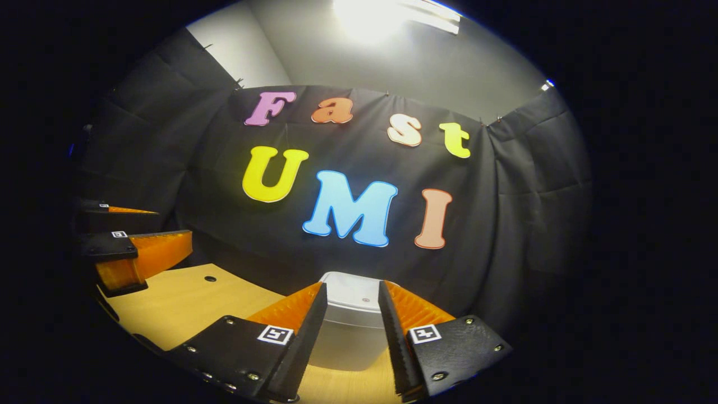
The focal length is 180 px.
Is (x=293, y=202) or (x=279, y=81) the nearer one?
(x=293, y=202)

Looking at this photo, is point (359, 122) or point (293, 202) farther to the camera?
point (359, 122)

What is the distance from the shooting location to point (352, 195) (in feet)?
2.335

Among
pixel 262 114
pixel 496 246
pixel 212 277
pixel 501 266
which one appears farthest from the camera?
pixel 262 114

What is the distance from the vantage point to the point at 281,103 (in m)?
0.765

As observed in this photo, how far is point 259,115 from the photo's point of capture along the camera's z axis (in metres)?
0.742

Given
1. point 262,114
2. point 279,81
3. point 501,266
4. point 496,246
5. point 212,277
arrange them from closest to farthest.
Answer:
point 212,277
point 501,266
point 496,246
point 262,114
point 279,81

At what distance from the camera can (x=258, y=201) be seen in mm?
688

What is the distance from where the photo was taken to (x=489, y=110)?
2.852 feet

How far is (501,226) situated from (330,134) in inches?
38.24

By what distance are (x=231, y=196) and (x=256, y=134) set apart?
371 millimetres

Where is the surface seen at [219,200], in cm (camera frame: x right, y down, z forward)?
(-64.7, -3.4, 66.8)

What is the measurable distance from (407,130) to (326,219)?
63.3cm

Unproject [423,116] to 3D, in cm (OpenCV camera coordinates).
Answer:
(39.0, -57.7, 84.6)

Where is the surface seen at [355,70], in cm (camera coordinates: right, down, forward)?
(0.5, -128.6, 108.4)

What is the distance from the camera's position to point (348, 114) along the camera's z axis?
80.3cm

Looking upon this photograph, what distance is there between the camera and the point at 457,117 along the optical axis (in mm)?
876

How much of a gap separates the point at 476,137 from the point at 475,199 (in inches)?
18.97

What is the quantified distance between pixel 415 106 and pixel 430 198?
2.105ft

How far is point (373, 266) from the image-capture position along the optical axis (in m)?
0.678

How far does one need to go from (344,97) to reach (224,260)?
1.150m

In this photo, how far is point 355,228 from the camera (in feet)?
2.273

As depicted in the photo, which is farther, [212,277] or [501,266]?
[501,266]
